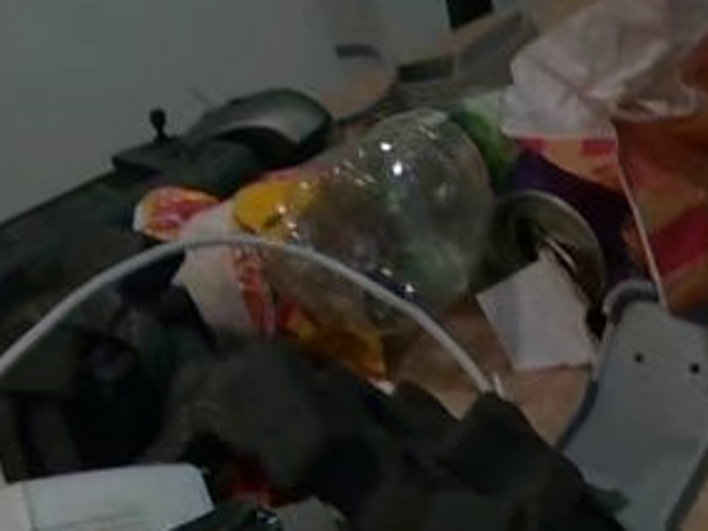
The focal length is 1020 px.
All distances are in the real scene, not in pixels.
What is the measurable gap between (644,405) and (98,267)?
170 millimetres

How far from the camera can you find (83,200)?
45.4 centimetres

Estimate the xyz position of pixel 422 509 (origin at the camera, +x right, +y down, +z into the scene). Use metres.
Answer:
(0.015, 0.052, 0.213)

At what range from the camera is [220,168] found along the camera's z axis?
1.509 ft

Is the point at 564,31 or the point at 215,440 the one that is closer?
the point at 215,440

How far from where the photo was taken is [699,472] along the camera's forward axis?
280mm

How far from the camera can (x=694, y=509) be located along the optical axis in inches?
10.85

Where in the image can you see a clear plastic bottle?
[385,213]

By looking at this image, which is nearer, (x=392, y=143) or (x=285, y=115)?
(x=392, y=143)

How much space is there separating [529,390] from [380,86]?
0.814ft

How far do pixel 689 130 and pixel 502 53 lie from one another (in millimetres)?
265

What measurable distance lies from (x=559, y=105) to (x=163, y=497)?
0.177 m

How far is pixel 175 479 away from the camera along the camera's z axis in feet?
0.866

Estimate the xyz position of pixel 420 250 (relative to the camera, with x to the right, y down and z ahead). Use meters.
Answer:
(0.023, -0.005, 0.341)

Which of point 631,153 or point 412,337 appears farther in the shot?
point 412,337

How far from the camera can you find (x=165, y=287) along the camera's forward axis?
31.6 centimetres

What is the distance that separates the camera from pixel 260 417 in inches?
9.73

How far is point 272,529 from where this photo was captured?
104 millimetres
